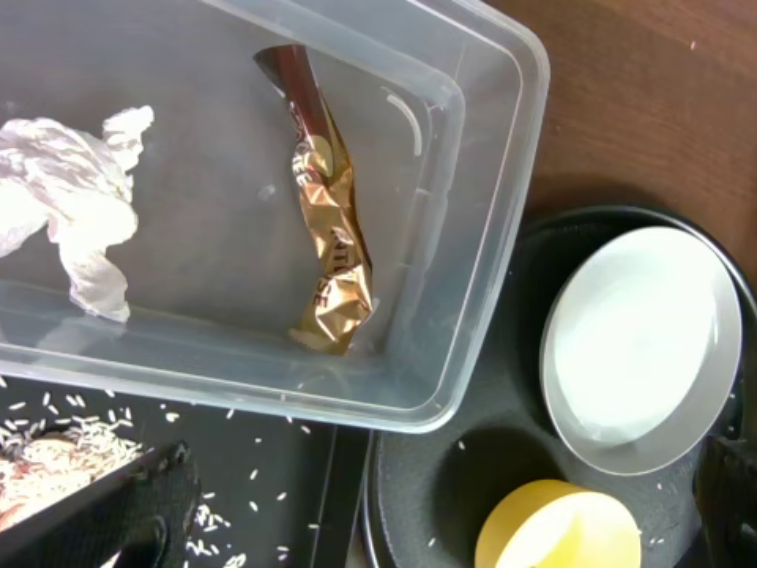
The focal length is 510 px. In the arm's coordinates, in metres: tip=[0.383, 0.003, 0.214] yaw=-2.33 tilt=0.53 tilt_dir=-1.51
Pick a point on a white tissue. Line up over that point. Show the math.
White tissue: at (48, 179)
Where the gripper would land: (314, 319)
Offset right in the image: about -0.110 m
Offset up in the image: about 0.067 m
Image right, in the arm's axes = (cos(yaw), sin(yaw)) = (cos(-2.33), sin(-2.33)) = (-0.688, -0.725)
Image up, in the arm's axes = (-sin(yaw), cos(yaw)) = (0.725, -0.688)
Move = offset right * image right + offset up * image up = -0.110 * (-0.688, -0.725) + 0.067 * (0.725, -0.688) = (0.124, 0.034) m
Target = tip + move = (0.383, 0.003) + (0.124, 0.034) = (0.507, 0.037) m
Distance to move = sqrt(0.124^2 + 0.034^2) = 0.129 m
Lined up before moving (within 0.02 m)? 0.129 >= 0.02, so no
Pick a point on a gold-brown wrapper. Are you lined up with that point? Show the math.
Gold-brown wrapper: at (339, 310)
Where the gripper would land: (314, 319)
Offset right in the image: about 0.013 m
Offset up in the image: about 0.005 m
Image right, in the arm's axes = (cos(yaw), sin(yaw)) = (cos(-2.33), sin(-2.33)) = (-0.688, -0.725)
Image up, in the arm's axes = (-sin(yaw), cos(yaw)) = (0.725, -0.688)
Move = offset right * image right + offset up * image up = 0.013 * (-0.688, -0.725) + 0.005 * (0.725, -0.688) = (-0.005, -0.013) m
Target = tip + move = (0.383, 0.003) + (-0.005, -0.013) = (0.378, -0.010) m
Distance to move = sqrt((-0.005)^2 + (-0.013)^2) = 0.014 m
Lined up (within 0.02 m)? 0.014 < 0.02, so yes
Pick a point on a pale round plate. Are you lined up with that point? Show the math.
Pale round plate: at (641, 347)
Where the gripper would land: (314, 319)
Offset right in the image: about 0.252 m
Offset up in the image: about -0.037 m
Image right, in the arm's axes = (cos(yaw), sin(yaw)) = (cos(-2.33), sin(-2.33)) = (-0.688, -0.725)
Image up, in the arm's axes = (-sin(yaw), cos(yaw)) = (0.725, -0.688)
Move = offset right * image right + offset up * image up = 0.252 * (-0.688, -0.725) + (-0.037) * (0.725, -0.688) = (-0.200, -0.157) m
Target = tip + move = (0.383, 0.003) + (-0.200, -0.157) = (0.183, -0.154) m
Distance to move = sqrt((-0.200)^2 + (-0.157)^2) = 0.254 m
Lined up (within 0.02 m)? 0.254 >= 0.02, so no
